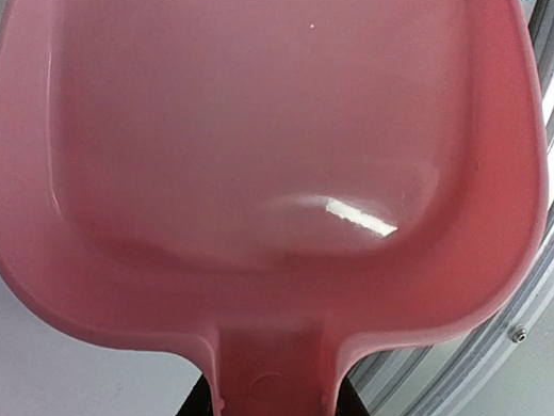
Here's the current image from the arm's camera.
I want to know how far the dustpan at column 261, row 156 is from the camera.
~10.2 cm

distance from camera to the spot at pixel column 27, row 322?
~15.0 cm

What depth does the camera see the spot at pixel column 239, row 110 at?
~10.0 cm

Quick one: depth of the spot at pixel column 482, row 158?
~9.4 cm

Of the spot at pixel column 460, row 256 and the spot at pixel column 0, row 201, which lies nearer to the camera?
the spot at pixel column 0, row 201

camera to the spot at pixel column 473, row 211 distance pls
~9.5 cm

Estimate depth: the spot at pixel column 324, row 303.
~8.9 cm

